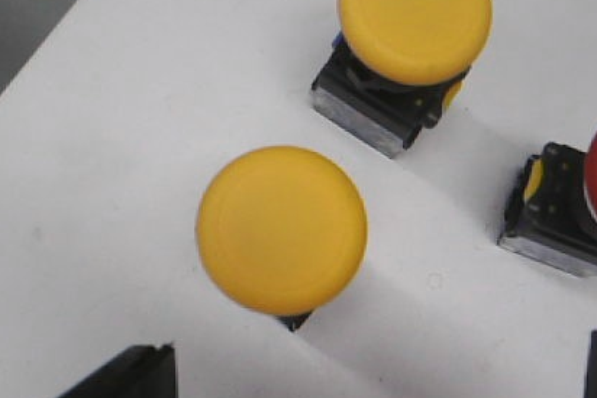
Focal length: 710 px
Question: Camera distance of the yellow button at <281, 223> (cm)? Tell me briefly.
Answer: 15.9 cm, roughly.

Question: Does the yellow button at <281, 223> measure wider than 5 cm across? Return a boolean.
Answer: False

